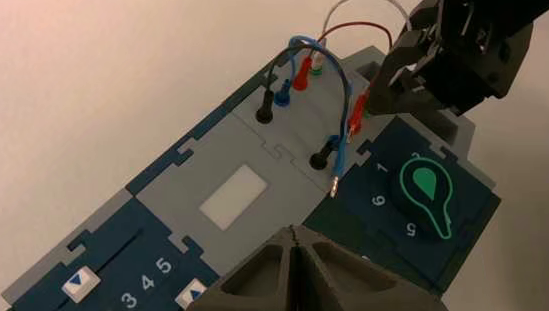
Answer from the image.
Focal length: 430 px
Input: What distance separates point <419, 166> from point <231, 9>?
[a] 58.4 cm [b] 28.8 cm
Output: [b]
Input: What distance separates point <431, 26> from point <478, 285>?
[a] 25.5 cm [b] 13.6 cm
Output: [a]
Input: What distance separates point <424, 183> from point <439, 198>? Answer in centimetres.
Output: 1.5 cm
